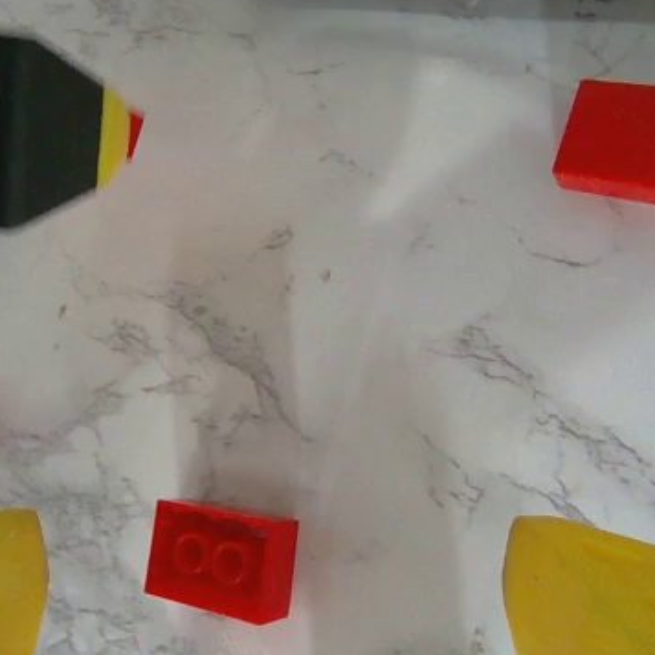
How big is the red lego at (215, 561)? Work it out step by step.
Real span ~ 5.1 cm
Edges: (151, 550), (292, 575)
Apparent span = sqrt((292 - 151)**2 + (575 - 550)**2) = 143 px
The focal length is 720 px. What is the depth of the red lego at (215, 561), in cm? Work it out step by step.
Depth = focal length * real span / apparent span = 720 * 5.1 / 143 = 25.7 cm
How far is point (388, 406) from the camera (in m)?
0.246
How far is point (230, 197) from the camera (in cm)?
30.2
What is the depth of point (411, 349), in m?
0.247
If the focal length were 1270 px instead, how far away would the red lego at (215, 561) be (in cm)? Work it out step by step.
Depth = focal length * real span / apparent span = 1270 * 5.1 / 143 = 45.3 cm
